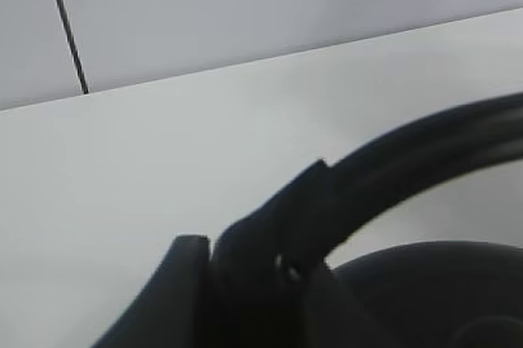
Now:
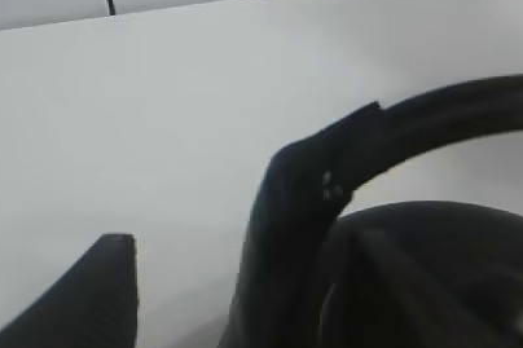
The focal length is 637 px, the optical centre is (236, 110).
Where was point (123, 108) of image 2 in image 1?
[96, 193]
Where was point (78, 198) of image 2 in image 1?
[52, 294]
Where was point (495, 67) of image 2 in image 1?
hidden
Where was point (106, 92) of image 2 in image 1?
[80, 177]
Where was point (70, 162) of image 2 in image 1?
[44, 254]
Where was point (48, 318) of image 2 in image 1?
on the gripper
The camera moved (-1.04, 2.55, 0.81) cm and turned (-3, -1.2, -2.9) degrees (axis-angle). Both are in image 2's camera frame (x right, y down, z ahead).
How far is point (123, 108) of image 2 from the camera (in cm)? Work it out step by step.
In image 1: (96, 193)
Lens distortion: small
Without the rotation = (96, 193) rotated by (3, 1.2, 2.9) degrees = (107, 152)
Parallax in y = 152 - 108 = 44 px
Pixels from centre = 152 - 110 = 42 px
Depth = (focal length * move down - pixels from centre * move ahead) / parallax = (637 * 2.55 - 42 * 0.81) / 44 = (1624.35 - 34.02) / 44 = 1590.33 / 44 = 36.1 cm
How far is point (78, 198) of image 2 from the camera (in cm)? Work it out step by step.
In image 1: (52, 294)
Lens distortion: small
Without the rotation = (52, 294) rotated by (3, 1.2, 2.9) degrees = (61, 248)
Parallax in y = 248 - 198 = 50 px
Pixels from centre = 248 - 110 = 138 px
Depth = (focal length * move down - pixels from centre * move ahead) / parallax = (637 * 2.55 - 138 * 0.81) / 50 = (1624.35 - 111.78) / 50 = 1512.57 / 50 = 30.3 cm
